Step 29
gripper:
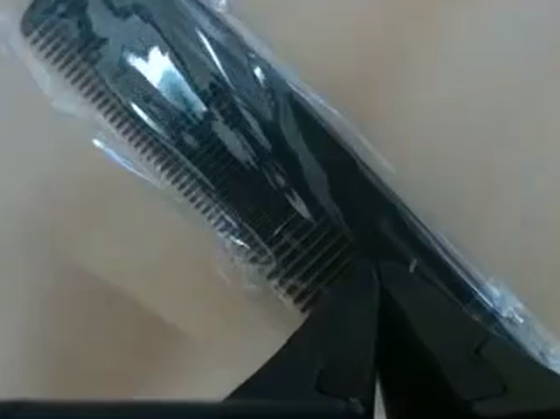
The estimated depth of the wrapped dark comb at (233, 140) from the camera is 0.10 m.
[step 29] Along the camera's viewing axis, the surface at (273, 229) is 0.10 m out.
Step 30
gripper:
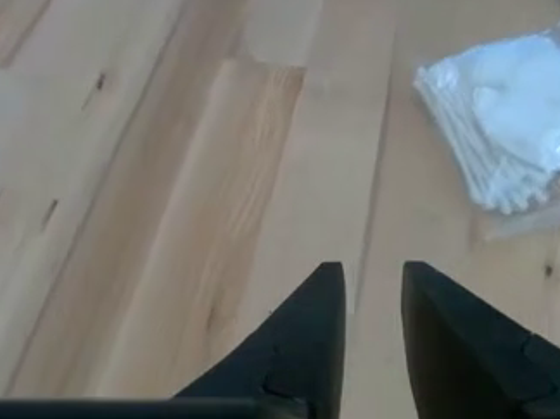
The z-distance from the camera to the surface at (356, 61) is 0.29 m.
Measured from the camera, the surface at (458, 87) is 0.26 m away.
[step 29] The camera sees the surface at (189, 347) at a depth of 0.11 m.
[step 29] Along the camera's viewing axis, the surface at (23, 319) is 0.11 m out.
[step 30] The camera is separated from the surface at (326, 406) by 0.06 m.
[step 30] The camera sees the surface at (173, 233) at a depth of 0.25 m.
